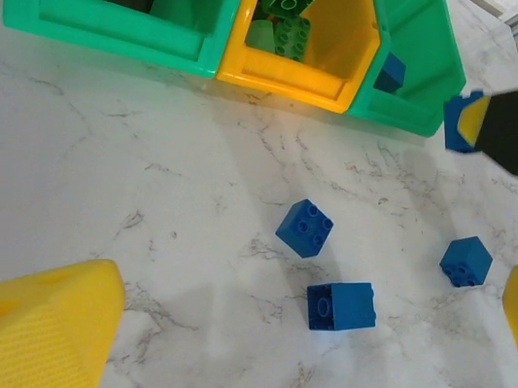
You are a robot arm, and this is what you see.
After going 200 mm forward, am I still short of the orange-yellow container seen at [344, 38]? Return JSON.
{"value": true}

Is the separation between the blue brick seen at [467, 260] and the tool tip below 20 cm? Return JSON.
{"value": false}

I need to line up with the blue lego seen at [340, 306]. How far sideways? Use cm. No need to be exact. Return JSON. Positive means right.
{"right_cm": 2}

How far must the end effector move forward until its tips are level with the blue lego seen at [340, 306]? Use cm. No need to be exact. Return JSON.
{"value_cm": 11}

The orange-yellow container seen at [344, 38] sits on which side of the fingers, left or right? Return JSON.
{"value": "right"}

